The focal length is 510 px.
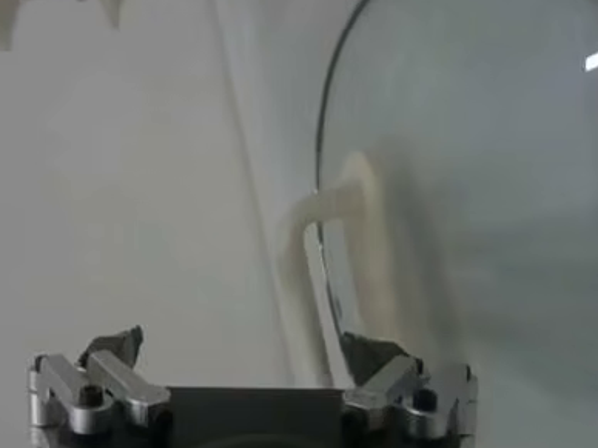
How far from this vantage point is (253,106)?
21.03 inches

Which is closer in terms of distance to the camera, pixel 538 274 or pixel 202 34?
pixel 538 274

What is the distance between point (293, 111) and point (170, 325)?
0.288m

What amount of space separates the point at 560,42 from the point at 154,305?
19.02 inches

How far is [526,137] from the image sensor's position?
19.3 cm

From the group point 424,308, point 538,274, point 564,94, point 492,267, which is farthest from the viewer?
point 424,308

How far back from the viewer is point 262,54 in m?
0.468

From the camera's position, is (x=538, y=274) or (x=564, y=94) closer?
(x=564, y=94)

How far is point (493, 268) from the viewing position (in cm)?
22.5

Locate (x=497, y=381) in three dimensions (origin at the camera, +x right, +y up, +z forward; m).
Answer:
(0.085, -0.069, 0.237)

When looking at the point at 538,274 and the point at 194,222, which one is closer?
the point at 538,274

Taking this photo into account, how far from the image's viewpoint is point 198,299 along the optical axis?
57.5cm

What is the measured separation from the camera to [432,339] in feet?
0.948

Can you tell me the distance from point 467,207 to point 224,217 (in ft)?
1.324

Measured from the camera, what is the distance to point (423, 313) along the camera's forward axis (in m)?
0.294

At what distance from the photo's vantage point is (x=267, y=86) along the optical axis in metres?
0.472

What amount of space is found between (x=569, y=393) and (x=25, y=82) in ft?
1.982

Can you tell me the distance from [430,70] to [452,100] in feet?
0.064

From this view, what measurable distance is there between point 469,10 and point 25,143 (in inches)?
20.34

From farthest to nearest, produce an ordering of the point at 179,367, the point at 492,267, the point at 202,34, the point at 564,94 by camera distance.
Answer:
the point at 202,34 > the point at 179,367 > the point at 492,267 > the point at 564,94

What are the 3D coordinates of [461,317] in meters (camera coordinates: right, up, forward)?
(0.075, -0.044, 0.253)

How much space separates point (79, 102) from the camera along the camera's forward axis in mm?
577

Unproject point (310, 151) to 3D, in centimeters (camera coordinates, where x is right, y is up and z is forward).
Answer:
(0.7, 5.6, 39.6)
